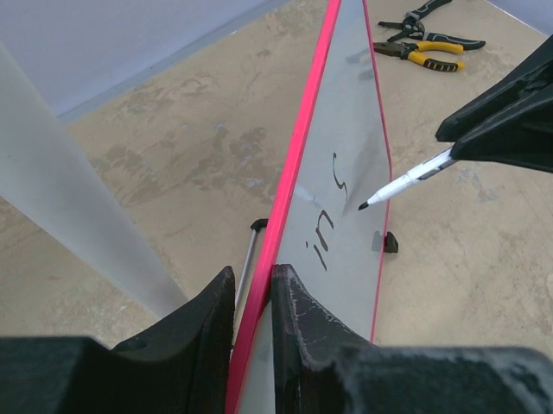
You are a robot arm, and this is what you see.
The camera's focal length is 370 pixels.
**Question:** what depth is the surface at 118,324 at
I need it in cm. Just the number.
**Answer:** 39.4

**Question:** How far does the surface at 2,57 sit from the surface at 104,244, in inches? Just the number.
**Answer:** 3.0

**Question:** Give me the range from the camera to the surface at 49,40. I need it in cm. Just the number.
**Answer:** 47.1

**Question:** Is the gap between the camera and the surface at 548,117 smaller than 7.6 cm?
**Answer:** no

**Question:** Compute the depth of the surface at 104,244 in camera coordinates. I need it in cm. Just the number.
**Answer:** 13.8

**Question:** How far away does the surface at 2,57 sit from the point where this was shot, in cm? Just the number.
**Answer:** 7.8

